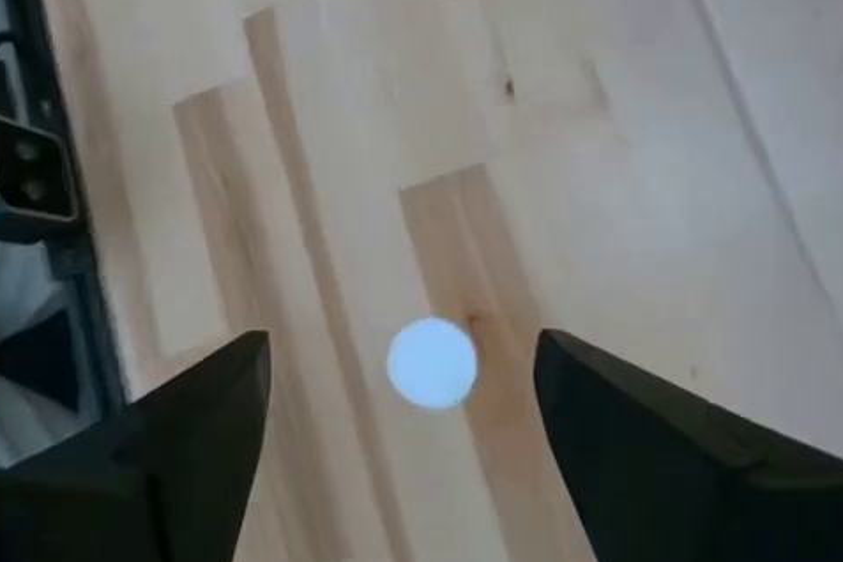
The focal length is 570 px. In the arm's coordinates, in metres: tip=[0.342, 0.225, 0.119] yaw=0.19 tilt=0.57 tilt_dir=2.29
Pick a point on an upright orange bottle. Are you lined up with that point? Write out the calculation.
Upright orange bottle: pixel (432, 363)
Going straight down, the gripper lands at: (454, 343)
Gap right in the image ≈ -0.006 m
Gap up in the image ≈ -0.006 m
Image right, in the arm's axes = (cos(yaw), sin(yaw)) = (cos(0.19), sin(0.19)) = (0.982, 0.189)
Image up, in the arm's axes = (-sin(yaw), cos(yaw)) = (-0.189, 0.982)
Move = gap right × image right + gap up × image up = -0.006 × (0.982, 0.189) + (-0.006) × (-0.189, 0.982) = (-0.005, -0.007) m
Target = tip + move = (0.342, 0.225) + (-0.005, -0.007) = (0.337, 0.218) m
Distance to move = √((-0.005)² + (-0.007)²) = 0.009 m
Lined up (within 0.02 m)? 0.009 < 0.02, so yes
